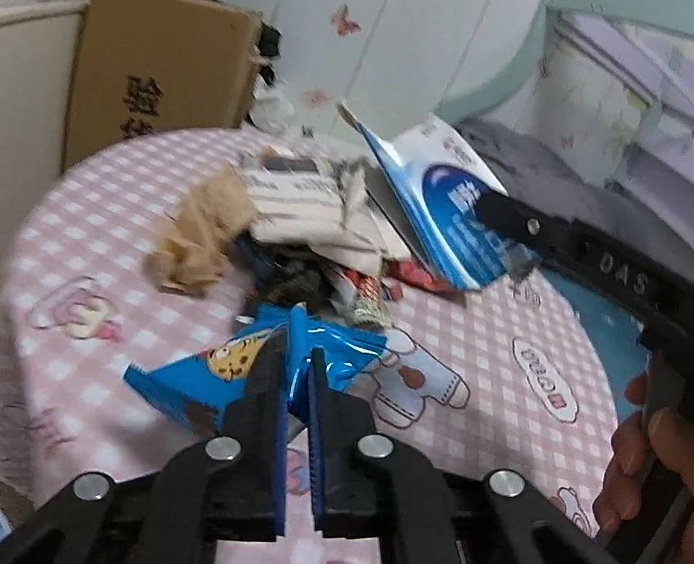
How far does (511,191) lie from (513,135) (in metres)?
0.53

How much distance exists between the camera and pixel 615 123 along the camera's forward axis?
5.981 ft

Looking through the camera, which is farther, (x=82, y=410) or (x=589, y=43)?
(x=589, y=43)

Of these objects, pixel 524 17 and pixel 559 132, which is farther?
pixel 559 132

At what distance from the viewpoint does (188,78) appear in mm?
929

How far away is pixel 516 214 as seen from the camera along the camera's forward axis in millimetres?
187

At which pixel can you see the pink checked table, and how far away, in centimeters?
(494,347), 35.6 centimeters

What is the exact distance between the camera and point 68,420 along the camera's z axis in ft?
0.52

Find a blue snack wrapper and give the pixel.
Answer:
(219, 378)

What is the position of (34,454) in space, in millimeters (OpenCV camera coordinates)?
(-147, 87, 151)

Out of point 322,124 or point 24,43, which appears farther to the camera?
point 322,124

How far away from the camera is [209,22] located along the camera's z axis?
33.44 inches

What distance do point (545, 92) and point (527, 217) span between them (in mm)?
1981

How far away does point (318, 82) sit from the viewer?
5.389 ft

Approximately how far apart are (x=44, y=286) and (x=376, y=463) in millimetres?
233

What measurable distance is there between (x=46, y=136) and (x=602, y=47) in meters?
2.31

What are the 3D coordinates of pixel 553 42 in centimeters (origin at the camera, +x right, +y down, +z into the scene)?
(100.7, -107.8, 157.6)

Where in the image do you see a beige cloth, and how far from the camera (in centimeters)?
[206, 231], 26.4 centimeters

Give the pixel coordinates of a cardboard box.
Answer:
(158,65)

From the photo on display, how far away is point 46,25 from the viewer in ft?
2.11

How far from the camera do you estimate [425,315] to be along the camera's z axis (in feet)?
1.16
